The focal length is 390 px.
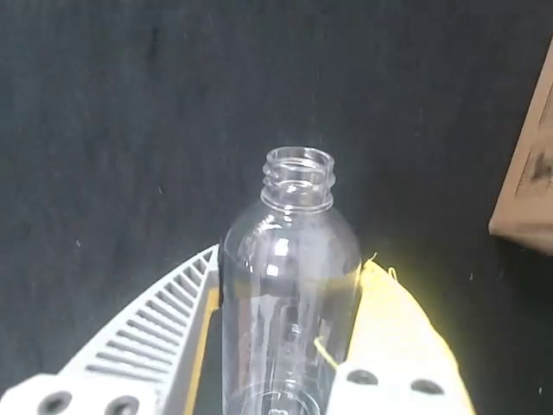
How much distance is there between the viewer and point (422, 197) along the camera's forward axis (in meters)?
0.191

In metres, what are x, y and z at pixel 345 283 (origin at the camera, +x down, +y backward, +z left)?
(0.022, -0.109, -0.022)

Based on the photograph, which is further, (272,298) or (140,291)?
(140,291)

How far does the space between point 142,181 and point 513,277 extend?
0.610 feet

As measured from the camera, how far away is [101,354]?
0.086 meters

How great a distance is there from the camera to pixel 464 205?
18.9 centimetres

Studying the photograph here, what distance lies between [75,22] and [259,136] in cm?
12.0

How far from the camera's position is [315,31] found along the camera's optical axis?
0.204 metres

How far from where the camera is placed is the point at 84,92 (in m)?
0.209

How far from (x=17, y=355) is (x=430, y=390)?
0.200 m

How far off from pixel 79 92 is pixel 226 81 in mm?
79

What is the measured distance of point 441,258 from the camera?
0.188 metres

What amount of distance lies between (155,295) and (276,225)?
0.038 m

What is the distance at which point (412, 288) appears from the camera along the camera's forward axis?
18.6cm

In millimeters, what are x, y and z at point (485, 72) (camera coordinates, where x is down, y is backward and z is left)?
(-64, -195, -109)

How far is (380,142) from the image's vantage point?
0.195 m

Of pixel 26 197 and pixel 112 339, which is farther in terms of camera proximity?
pixel 26 197

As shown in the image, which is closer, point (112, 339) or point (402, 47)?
point (112, 339)

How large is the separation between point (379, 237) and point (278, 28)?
4.69 inches

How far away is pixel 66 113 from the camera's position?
20.8 cm

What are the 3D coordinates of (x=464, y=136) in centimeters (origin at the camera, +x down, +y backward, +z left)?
(-3.2, -19.3, -9.7)
